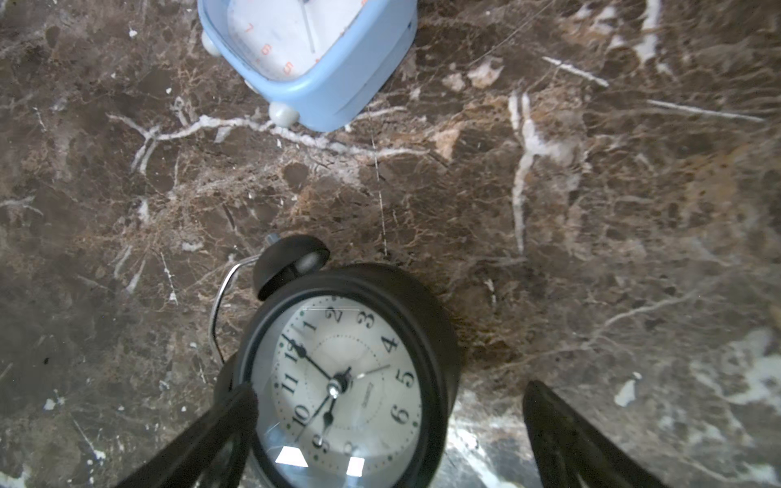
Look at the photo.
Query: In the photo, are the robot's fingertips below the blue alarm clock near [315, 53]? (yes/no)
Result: Yes
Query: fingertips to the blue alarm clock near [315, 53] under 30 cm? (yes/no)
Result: Yes
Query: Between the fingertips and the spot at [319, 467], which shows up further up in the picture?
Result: The fingertips
